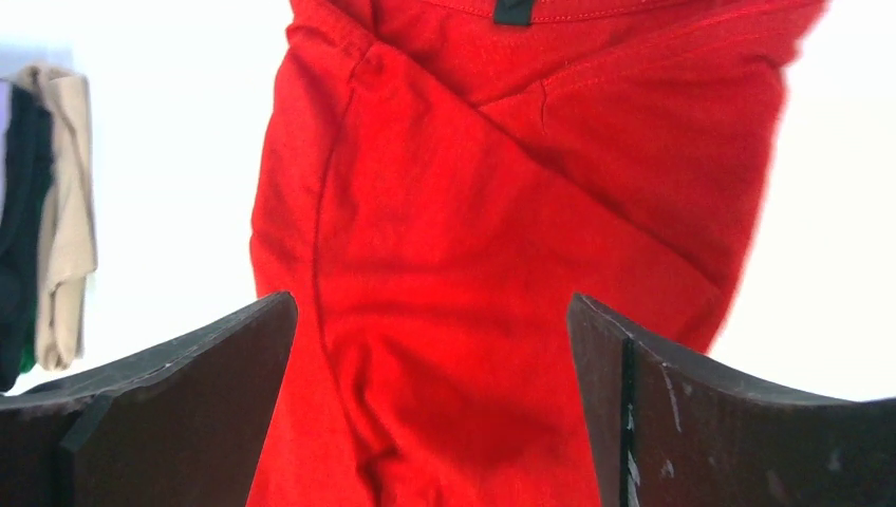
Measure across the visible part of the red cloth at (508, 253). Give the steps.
Actual size ≈ 22.6 cm
Endpoints: (252, 253), (744, 253)
Size in the image = 744 - 252 = 492 px
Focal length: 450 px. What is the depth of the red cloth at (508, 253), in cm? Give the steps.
Depth = focal length · actual size / size in the image = 450 · 22.6 / 492 = 20.7 cm
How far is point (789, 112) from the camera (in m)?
0.152
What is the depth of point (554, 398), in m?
0.192
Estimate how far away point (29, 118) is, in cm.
31.5
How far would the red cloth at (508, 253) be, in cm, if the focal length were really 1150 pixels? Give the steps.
Depth = focal length · actual size / size in the image = 1150 · 22.6 / 492 = 52.8 cm
